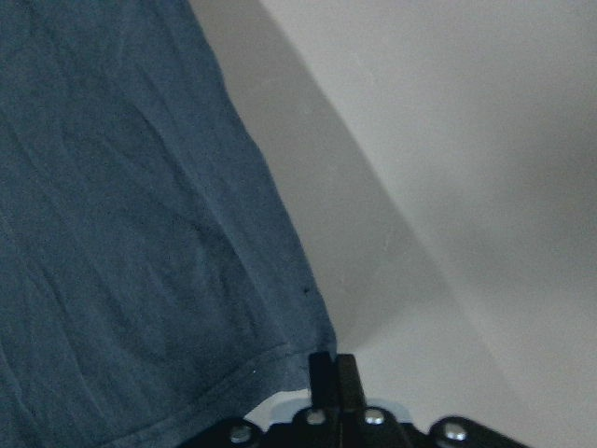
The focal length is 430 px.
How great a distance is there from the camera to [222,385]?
0.724 ft

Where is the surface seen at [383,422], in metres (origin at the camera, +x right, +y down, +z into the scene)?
(0.020, 0.047, 0.102)

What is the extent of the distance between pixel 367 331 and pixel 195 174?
11.9 centimetres

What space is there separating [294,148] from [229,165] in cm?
3.4

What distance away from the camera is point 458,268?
8.48 inches

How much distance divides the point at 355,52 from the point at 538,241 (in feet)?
0.412

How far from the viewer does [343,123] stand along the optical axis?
8.24 inches

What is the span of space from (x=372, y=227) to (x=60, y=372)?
0.591ft

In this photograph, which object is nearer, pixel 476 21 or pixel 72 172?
pixel 476 21

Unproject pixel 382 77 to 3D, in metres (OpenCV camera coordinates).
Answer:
(0.039, -0.068, 0.204)

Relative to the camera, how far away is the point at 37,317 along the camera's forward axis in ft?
0.737

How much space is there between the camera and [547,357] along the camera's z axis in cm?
21.8

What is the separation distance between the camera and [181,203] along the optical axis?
21.4cm

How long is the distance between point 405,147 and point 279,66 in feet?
0.237

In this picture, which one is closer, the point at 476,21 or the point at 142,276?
the point at 476,21

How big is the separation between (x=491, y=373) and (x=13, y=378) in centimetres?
25.0

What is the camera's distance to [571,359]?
0.709ft

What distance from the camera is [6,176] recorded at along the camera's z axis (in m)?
0.216

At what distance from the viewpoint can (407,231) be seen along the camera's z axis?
0.705 feet

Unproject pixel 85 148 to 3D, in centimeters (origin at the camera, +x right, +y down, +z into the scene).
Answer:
(-10.7, -3.7, 21.5)
